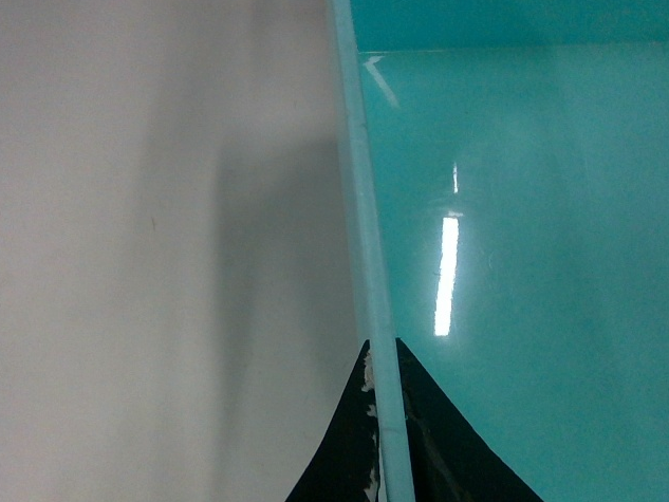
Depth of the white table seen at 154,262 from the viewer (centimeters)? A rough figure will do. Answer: 23 centimeters
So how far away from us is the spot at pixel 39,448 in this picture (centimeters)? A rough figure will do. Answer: 19 centimeters
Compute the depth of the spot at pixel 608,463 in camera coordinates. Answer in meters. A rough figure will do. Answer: 0.16 meters
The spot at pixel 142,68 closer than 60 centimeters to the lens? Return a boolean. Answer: true
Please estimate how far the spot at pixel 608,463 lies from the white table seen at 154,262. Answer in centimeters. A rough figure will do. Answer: 22 centimeters
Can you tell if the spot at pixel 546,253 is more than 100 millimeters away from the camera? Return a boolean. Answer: true
